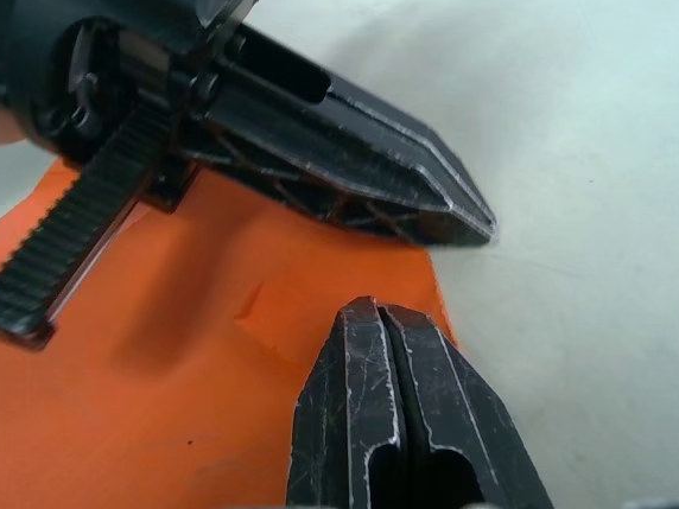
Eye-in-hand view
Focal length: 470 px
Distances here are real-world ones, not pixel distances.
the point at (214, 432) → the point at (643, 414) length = 8.7 centimeters
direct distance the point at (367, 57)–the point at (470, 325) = 9.6 centimeters
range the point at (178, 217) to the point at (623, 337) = 10.8 centimeters
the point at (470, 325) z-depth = 10.4 centimeters
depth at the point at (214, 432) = 10.0 centimeters
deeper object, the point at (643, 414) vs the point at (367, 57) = The point at (367, 57)
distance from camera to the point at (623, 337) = 9.6 centimeters
